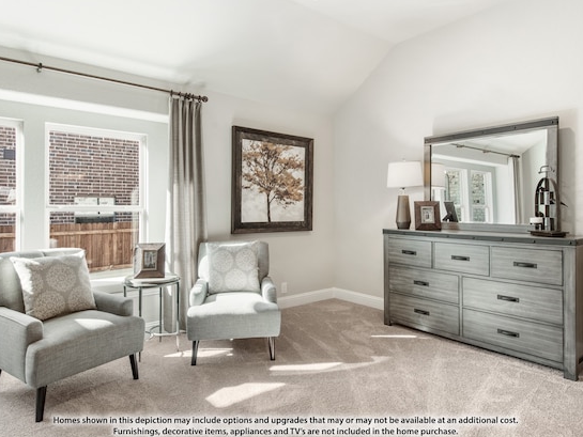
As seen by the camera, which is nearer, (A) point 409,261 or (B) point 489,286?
(B) point 489,286

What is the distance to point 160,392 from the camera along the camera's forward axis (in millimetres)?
2538

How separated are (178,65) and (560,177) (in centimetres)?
332

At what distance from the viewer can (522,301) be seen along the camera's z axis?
119 inches

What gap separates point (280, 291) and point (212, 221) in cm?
120

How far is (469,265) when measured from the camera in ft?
11.0

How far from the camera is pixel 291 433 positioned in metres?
2.09

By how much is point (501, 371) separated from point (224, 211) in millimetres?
2764

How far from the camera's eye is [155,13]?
3.05 m

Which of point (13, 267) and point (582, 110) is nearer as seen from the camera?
point (13, 267)

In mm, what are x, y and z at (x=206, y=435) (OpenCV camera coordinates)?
(-437, 1121, 2077)

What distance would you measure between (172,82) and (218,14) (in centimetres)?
79

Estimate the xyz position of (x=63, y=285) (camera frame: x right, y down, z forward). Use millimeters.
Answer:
(-1523, 450, 2671)

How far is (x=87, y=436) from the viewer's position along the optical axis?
6.73 feet

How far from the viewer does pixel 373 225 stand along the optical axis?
4698 mm

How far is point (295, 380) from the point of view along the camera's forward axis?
2705 mm

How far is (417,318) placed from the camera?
3733mm

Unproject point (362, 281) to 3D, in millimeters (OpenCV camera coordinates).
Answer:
(844, 755, 4835)

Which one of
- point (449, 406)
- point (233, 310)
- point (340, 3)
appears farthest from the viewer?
point (340, 3)

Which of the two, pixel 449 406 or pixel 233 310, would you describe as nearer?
pixel 449 406

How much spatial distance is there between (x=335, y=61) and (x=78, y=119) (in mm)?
2585

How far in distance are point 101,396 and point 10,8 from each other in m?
2.59

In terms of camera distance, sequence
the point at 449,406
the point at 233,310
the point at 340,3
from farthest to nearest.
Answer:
1. the point at 340,3
2. the point at 233,310
3. the point at 449,406
